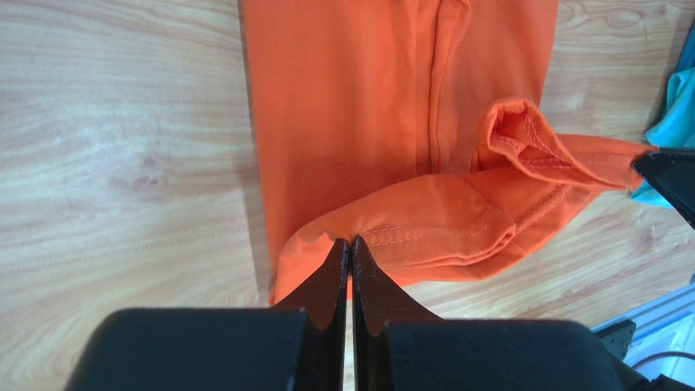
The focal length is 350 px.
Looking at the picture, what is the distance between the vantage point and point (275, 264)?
0.23 m

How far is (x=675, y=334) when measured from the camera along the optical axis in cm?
57.3

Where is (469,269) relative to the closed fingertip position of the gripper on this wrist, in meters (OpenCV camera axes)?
(0.064, 0.019, 0.039)

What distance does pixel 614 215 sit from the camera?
1.284 feet

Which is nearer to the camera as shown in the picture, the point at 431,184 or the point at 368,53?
the point at 431,184

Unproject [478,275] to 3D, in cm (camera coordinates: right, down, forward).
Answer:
(6.8, 4.1, 19.0)

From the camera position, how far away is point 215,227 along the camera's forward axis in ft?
0.70

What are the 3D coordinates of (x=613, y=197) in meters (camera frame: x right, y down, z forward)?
(0.284, -0.001, 0.379)

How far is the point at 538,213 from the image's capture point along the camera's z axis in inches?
7.36

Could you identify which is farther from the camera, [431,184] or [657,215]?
[657,215]

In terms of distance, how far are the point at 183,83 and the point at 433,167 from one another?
167 mm

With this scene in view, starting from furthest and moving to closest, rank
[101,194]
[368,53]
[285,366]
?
[368,53] > [101,194] > [285,366]

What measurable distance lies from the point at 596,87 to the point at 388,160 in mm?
218

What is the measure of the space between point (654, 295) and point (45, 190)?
688mm

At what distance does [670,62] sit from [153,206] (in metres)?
0.47

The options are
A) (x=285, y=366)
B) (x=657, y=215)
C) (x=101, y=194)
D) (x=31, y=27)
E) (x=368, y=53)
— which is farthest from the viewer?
(x=657, y=215)

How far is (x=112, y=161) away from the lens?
180 millimetres

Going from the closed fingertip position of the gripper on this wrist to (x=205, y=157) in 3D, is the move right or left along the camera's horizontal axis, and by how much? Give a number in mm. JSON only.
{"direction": "left", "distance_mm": 82}

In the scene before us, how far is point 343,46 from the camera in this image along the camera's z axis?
0.20 meters

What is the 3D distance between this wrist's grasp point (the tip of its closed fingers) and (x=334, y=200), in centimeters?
8.5

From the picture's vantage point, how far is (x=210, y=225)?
212mm

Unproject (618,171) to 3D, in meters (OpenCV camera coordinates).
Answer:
(0.142, -0.015, 0.185)

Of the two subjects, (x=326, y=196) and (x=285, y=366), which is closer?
(x=285, y=366)

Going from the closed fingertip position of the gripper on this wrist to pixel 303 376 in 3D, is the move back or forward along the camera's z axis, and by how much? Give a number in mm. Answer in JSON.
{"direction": "back", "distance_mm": 113}

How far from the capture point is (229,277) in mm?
228

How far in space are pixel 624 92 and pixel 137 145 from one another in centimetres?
40.2

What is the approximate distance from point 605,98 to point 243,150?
32.4 cm
